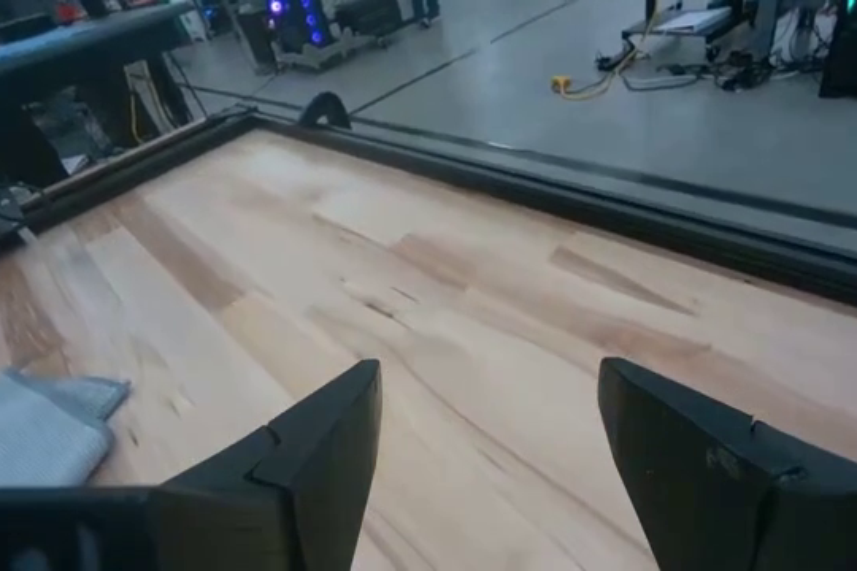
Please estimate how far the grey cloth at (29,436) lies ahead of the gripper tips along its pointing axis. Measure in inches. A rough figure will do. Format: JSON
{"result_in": 6}
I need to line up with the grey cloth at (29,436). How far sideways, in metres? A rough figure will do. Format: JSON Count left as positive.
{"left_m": 0.26}
